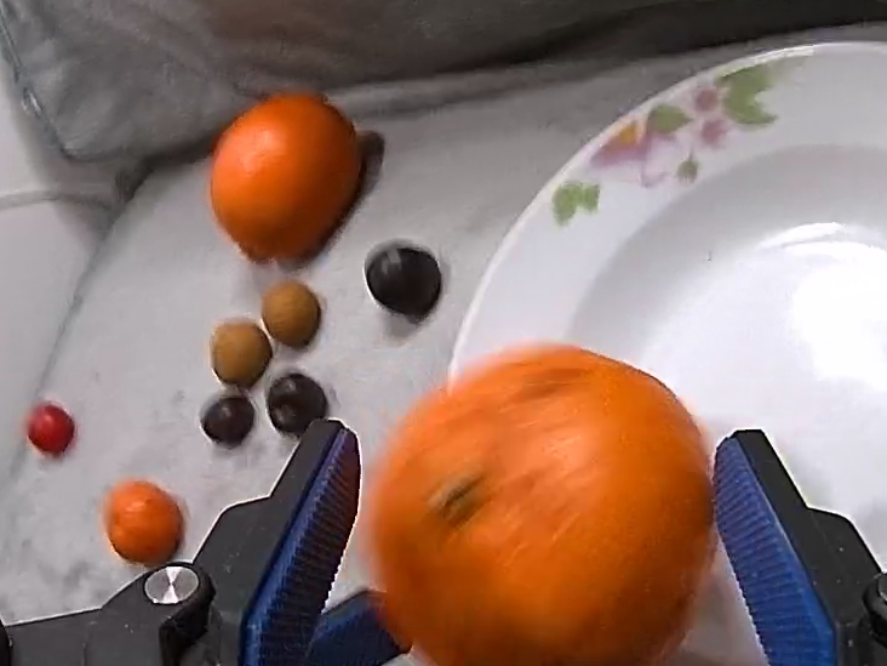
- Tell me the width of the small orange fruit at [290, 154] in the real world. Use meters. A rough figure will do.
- ~0.07 m
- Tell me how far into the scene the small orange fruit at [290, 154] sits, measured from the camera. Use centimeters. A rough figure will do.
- ~30 cm
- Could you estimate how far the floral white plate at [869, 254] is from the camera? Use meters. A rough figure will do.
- ~0.18 m
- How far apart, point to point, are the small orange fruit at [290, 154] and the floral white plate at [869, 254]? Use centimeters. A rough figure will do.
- ~23 cm
